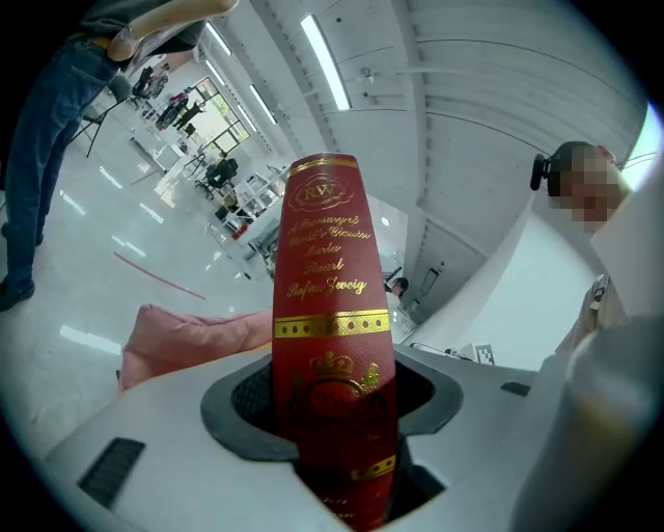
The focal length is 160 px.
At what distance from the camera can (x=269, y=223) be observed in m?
3.25

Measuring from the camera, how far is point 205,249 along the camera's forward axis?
6.009ft

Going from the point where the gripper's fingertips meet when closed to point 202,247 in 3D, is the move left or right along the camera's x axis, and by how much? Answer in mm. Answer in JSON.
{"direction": "left", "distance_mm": 1765}

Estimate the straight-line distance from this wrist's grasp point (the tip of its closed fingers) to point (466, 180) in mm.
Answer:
2133

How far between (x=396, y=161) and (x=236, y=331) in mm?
2606

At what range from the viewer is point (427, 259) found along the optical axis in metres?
2.91

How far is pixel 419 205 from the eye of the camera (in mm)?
1963

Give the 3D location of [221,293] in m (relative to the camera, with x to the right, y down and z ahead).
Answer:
(-1.251, 0.306, 1.564)

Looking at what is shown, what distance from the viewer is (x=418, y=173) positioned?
1601 millimetres

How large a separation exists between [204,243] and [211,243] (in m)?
0.17

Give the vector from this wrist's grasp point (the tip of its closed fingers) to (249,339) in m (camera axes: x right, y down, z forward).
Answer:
(-0.351, 0.251, 0.471)

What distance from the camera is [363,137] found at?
6.622 ft

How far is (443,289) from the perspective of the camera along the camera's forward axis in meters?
3.07

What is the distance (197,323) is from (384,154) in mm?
2748

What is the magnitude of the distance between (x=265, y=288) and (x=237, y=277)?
1.766 feet

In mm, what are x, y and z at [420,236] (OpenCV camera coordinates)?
(1587, -539, 2552)

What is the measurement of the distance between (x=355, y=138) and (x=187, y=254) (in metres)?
2.94

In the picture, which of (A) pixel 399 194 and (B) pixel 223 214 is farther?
(B) pixel 223 214

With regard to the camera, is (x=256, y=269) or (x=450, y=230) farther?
(x=256, y=269)

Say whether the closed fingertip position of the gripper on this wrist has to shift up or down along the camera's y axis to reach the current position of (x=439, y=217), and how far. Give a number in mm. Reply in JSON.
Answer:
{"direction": "up", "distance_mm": 714}

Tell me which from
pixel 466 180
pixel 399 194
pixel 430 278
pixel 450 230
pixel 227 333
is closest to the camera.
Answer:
pixel 227 333

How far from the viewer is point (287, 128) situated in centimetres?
327.5

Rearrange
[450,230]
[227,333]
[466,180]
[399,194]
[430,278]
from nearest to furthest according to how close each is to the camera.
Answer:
[227,333]
[466,180]
[450,230]
[399,194]
[430,278]

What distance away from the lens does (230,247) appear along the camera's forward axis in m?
2.60

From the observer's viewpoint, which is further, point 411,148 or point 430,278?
point 430,278

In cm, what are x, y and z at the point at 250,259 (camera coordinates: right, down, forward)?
(-160.4, -14.7, 291.2)

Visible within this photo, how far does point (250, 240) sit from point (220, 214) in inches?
38.26
